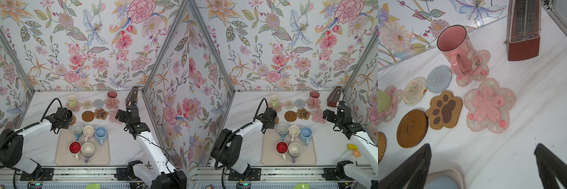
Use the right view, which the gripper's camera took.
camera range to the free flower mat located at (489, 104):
303 mm
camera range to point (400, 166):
75 mm
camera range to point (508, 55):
316 mm
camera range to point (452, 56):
262 mm
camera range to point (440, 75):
403 mm
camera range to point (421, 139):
336 mm
